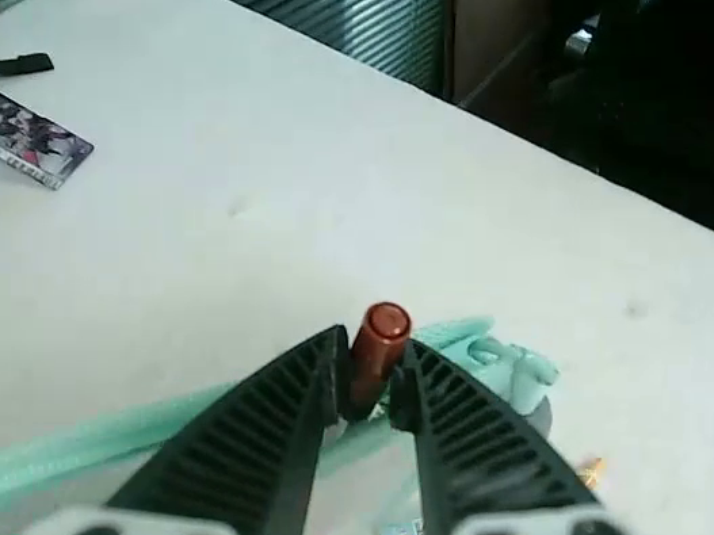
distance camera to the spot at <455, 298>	15.6 inches
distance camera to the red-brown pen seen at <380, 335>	5.1 inches
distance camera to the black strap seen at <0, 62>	20.4 inches
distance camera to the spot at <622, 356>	14.8 inches
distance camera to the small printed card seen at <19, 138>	17.8 inches
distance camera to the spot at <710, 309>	15.7 inches
